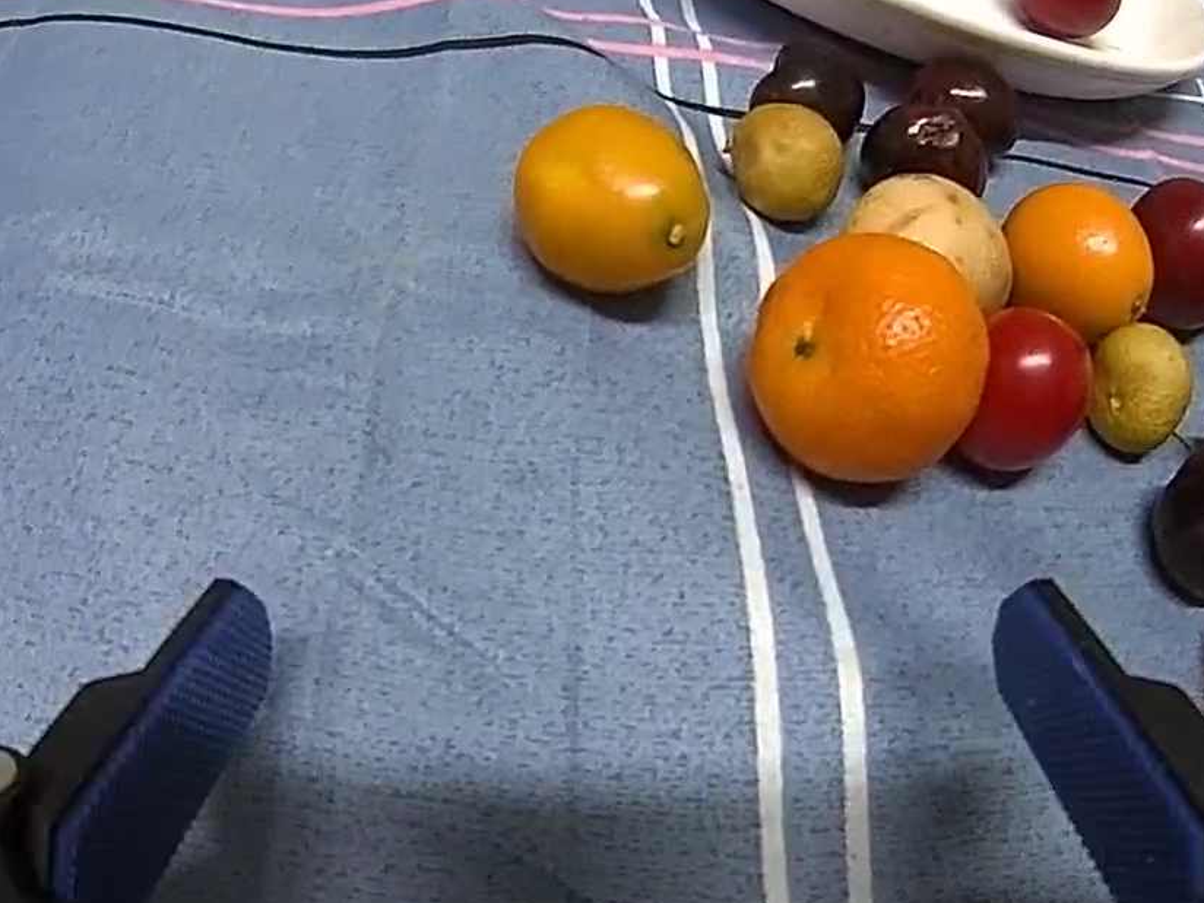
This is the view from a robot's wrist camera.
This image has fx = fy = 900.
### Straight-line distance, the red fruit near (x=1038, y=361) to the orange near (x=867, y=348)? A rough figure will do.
4 cm.

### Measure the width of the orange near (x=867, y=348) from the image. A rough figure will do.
4 cm.

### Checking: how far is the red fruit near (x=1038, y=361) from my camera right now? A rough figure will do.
16 cm.

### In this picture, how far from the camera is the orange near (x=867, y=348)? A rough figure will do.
14 cm.

